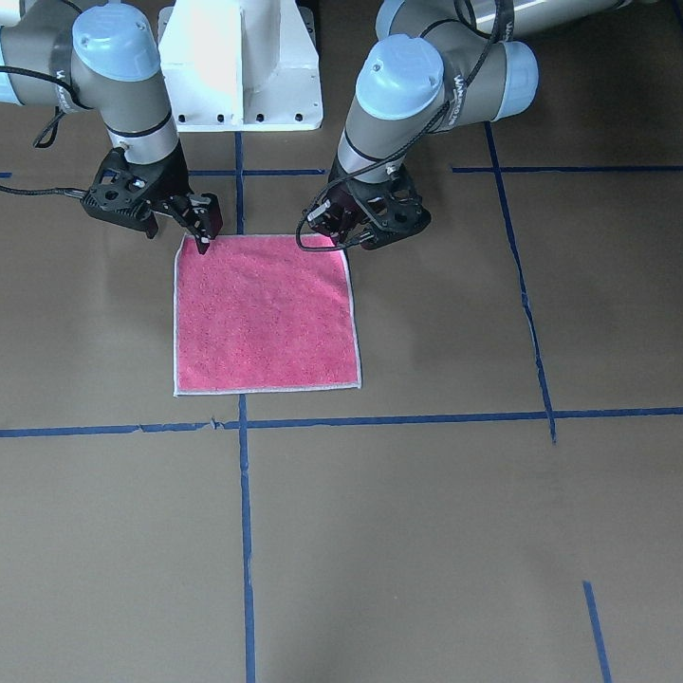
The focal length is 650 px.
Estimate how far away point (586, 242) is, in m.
0.972
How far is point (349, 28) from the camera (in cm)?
112.9
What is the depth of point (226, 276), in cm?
92.5
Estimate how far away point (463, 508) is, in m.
0.802
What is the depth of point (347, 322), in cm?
89.8
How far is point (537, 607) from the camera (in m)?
0.757
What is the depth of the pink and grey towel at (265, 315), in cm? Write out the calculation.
True size: about 24.9 cm
Edges: (174, 315), (356, 315)
Size in the image = 356 - 174 = 182 px
Depth = focal length * true size / size in the image = 650 * 24.9 / 182 = 88.9 cm
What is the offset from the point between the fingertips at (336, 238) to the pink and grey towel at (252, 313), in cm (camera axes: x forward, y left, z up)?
-3.4, 11.7, -10.8
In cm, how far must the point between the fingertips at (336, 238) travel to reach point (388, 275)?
9.1
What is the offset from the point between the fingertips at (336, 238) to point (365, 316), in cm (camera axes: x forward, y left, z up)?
-2.2, -3.9, -11.2
